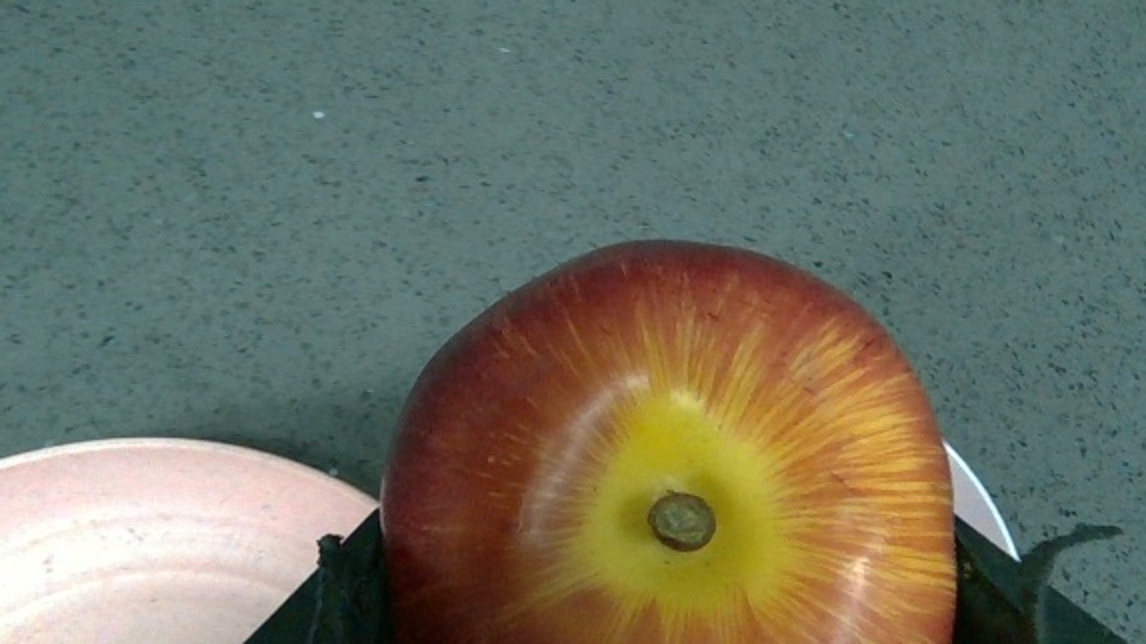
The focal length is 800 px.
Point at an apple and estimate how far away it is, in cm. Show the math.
Location: (669, 523)
Opposite edges: (385, 550), (953, 550)
Size in the image = 953 - 385 = 568 px
Physical size ≈ 6.1 cm
Distance from the camera = focal length · physical size / size in the image = 800 · 6.1 / 568 = 8.6 cm
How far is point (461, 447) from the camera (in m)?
0.086
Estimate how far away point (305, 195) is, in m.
0.264
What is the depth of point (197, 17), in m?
0.289
